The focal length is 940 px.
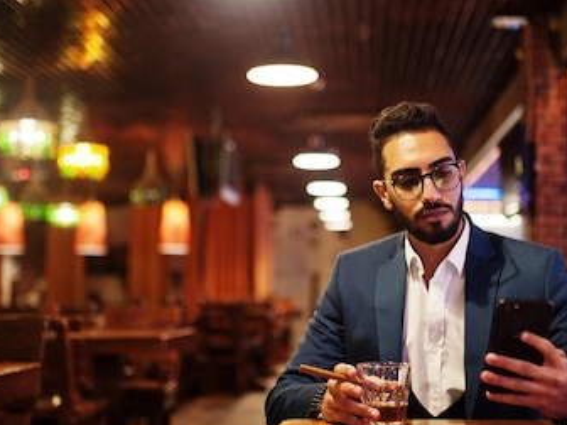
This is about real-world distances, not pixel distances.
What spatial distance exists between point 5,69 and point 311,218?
15498 mm

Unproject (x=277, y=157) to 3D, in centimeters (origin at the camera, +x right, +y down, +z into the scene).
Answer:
(-9, -87, 1504)

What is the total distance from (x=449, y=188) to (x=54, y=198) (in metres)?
14.3

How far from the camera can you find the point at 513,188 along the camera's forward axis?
25.5 feet

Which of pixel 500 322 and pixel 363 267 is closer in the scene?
pixel 500 322

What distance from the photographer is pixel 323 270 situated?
23514 millimetres

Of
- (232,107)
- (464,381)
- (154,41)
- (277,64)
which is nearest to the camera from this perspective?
(464,381)

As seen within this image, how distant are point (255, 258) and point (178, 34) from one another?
34.6 ft

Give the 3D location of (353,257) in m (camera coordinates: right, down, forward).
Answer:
(0.17, 0.11, 2.25)

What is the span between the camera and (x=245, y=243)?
1790cm

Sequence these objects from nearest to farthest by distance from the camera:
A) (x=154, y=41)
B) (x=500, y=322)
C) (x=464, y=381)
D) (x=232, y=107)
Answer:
(x=500, y=322) → (x=464, y=381) → (x=154, y=41) → (x=232, y=107)

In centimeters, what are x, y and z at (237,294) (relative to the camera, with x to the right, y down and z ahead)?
(-85, 151, 1751)

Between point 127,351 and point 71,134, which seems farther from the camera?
point 71,134

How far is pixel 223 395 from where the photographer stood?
12.4 m

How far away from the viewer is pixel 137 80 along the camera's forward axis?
9.22 metres

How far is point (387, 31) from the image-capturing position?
294 inches

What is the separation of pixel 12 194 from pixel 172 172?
2.87m

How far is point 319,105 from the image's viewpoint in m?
10.7

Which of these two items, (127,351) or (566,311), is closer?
(566,311)

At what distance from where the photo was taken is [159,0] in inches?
263

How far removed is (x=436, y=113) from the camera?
2085mm

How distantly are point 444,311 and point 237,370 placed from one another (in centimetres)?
1050

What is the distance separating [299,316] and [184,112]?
1169cm
